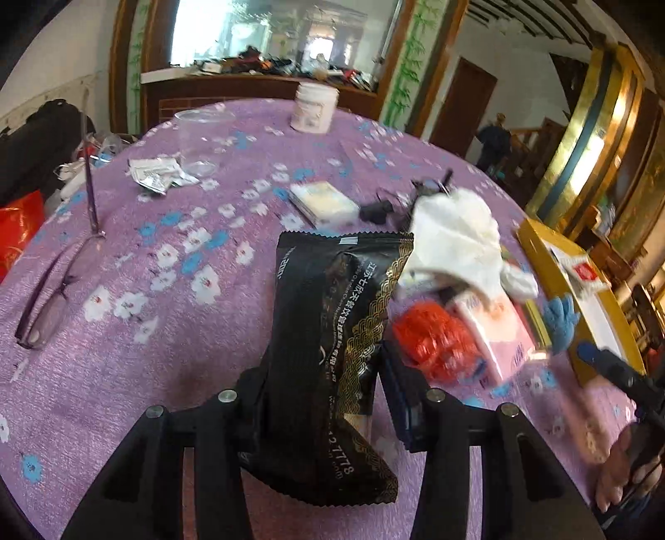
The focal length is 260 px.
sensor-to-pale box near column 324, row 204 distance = 24.0 centimeters
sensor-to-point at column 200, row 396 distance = 11.5 centimeters
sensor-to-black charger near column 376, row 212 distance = 26.7 centimeters
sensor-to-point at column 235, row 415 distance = 7.0 centimeters
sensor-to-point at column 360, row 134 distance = 55.7 centimeters
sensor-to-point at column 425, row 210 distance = 19.3 centimeters
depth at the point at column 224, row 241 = 20.0 centimeters
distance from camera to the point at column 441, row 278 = 18.8 centimeters
